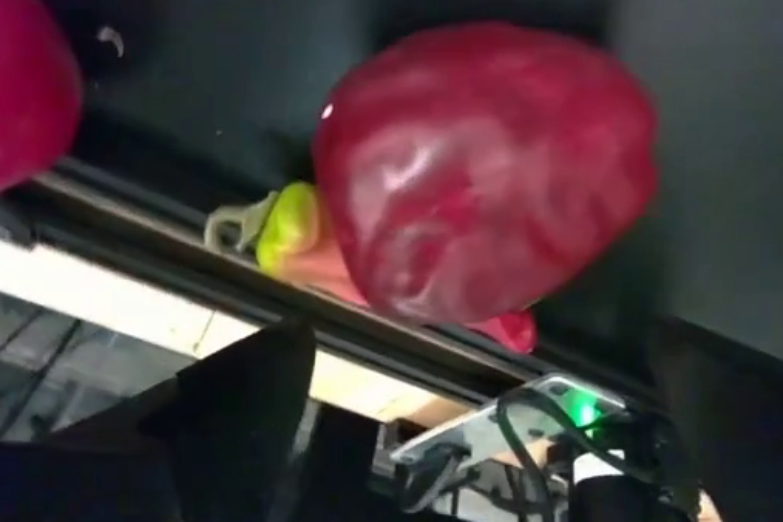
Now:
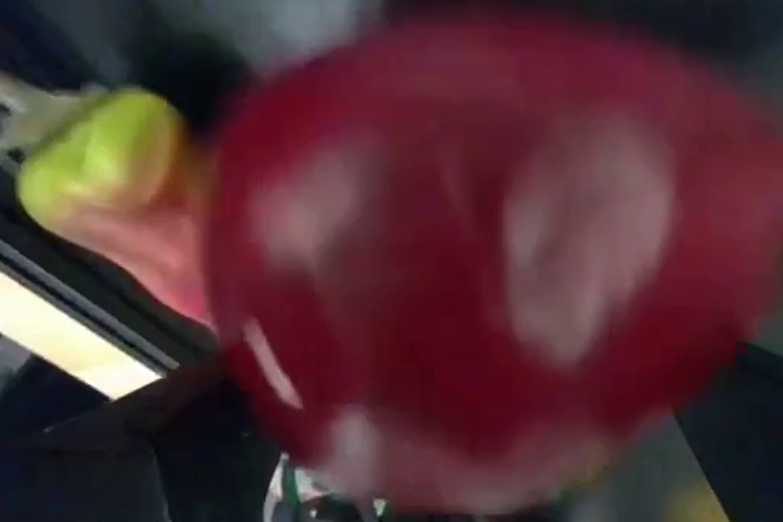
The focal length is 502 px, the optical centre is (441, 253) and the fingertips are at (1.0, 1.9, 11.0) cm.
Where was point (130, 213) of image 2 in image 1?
[309, 250]
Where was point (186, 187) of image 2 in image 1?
[327, 224]
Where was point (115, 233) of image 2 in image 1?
[309, 267]
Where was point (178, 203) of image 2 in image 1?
[327, 234]
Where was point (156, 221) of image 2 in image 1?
[323, 249]
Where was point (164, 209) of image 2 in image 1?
[323, 241]
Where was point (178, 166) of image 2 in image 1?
[322, 215]
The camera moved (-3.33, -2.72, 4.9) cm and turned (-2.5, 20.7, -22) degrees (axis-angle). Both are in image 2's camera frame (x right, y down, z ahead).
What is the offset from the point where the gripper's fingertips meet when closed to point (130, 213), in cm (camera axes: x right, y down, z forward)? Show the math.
Match in image 1: (309, 250)
Lens distortion: small
Corrected for the turn = (309, 250) rotated by (2.5, -20.7, 22) degrees = (107, 128)
Shift in y = 128 - 213 = -85 px
Pixels from centre = 128 - 253 = -125 px
Depth = (focal length * move down - pixels from centre * move ahead) / shift = (502 * (-2.72) - (-125) * 4.9) / (-85) = (-1365.44 - (-612.5)) / (-85) = -752.94 / (-85) = 8.9 cm
Right of the camera = (x - centre x) * depth / focal length = (130 - 441) * 8.9 / 502 = -5.5 cm
Down from the camera = (y - centre y) * depth / focal length = (213 - 253) * 8.9 / 502 = -0.7 cm
Offset = (right, down, depth) - fingertips = (-5.5, -0.7, 8.9) - (1.0, 1.9, 11.0) = (-6.5, -2.6, -2.1) cm
If I closed now, would that point be between the fingertips? no
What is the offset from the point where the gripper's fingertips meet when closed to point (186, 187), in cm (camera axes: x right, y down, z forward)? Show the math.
Match in image 1: (327, 224)
Lens distortion: small
Corrected for the turn = (327, 224) rotated by (2.5, -20.7, 22) degrees = (141, 110)
Shift in y = 110 - 187 = -77 px
Pixels from centre = 110 - 253 = -143 px
Depth = (focal length * move down - pixels from centre * move ahead) / shift = (502 * (-2.72) - (-143) * 4.9) / (-77) = (-1365.44 - (-700.7)) / (-77) = -664.74 / (-77) = 8.6 cm
Right of the camera = (x - centre x) * depth / focal length = (186 - 441) * 8.6 / 502 = -4.4 cm
Down from the camera = (y - centre y) * depth / focal length = (187 - 253) * 8.6 / 502 = -1.1 cm
Offset = (right, down, depth) - fingertips = (-4.4, -1.1, 8.6) - (1.0, 1.9, 11.0) = (-5.4, -3.0, -2.4) cm
If I closed now, would that point be between the fingertips? no
